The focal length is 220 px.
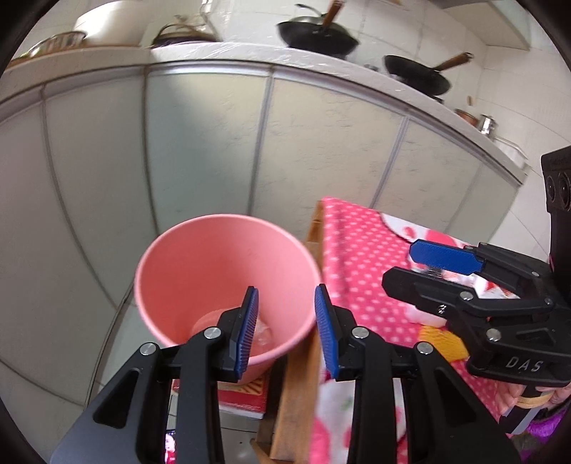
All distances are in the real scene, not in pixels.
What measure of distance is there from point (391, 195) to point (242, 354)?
27.65 inches

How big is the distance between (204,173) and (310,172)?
1.057 feet

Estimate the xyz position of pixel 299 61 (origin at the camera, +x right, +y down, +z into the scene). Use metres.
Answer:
(0.032, -0.421, 0.410)

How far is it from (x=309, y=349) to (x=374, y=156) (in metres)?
0.554

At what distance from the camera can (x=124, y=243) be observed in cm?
54.6

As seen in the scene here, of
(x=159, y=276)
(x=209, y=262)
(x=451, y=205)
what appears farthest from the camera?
(x=451, y=205)

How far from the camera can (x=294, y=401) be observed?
0.679 ft

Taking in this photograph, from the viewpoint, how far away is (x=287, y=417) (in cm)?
19.1

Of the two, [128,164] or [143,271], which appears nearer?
[143,271]

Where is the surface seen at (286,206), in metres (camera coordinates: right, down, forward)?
(0.000, -0.091, 0.693)

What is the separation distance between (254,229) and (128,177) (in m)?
0.483

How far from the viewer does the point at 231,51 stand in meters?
0.388

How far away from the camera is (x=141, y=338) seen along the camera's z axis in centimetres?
52.3

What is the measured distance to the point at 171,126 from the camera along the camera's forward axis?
52.0cm

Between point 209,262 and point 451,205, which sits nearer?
point 209,262

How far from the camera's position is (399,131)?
1.697 ft

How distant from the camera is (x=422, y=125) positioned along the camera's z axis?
19.46 inches
